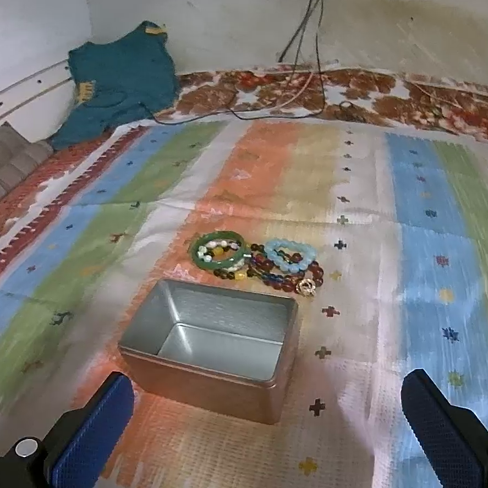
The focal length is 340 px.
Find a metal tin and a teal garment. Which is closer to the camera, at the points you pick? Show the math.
Metal tin: at (214, 348), depth ≈ 33.1 cm
Teal garment: at (131, 72), depth ≈ 90.6 cm
Comparison: 33.1 < 90.6
Answer: metal tin
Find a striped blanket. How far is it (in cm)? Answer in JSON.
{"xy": [473, 264], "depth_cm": 39.9}
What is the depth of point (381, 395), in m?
0.282
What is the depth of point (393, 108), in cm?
79.2
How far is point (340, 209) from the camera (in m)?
0.488
